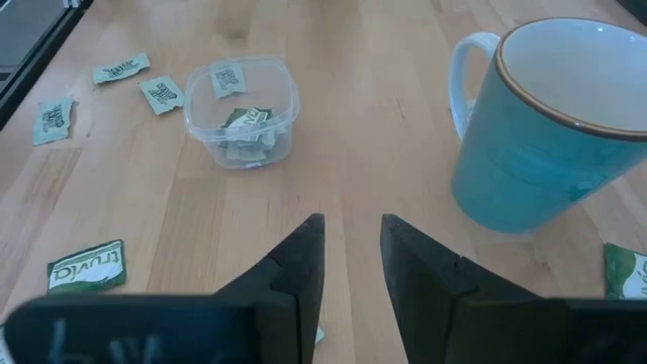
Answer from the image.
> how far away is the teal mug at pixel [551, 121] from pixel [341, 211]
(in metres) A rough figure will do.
My estimate is 0.15 m.
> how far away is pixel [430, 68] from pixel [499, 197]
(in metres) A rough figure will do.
My estimate is 0.20 m.
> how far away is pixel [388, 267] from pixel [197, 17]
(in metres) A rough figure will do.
My estimate is 0.45 m.
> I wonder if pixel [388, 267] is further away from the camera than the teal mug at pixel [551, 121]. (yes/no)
no
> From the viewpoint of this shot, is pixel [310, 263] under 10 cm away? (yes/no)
yes
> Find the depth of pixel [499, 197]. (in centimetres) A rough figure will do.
That's 21 cm.
